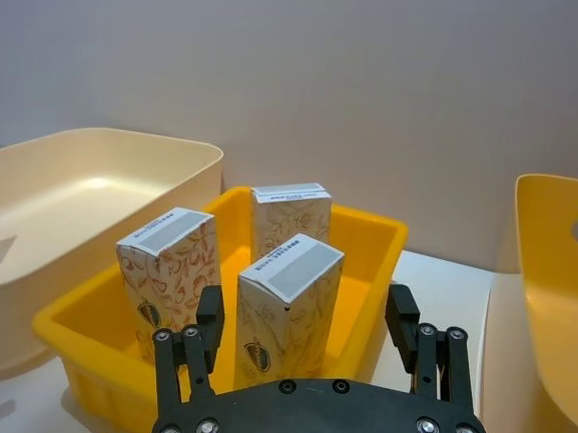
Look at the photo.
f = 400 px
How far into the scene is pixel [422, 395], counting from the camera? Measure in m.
Its depth is about 0.126 m.
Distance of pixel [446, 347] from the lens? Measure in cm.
14.5 cm, roughly.
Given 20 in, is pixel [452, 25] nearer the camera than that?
Yes.
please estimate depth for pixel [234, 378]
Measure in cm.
The depth is 25.4 cm.
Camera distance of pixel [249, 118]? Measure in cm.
Close to 47.1 cm.
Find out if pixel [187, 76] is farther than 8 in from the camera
Yes.
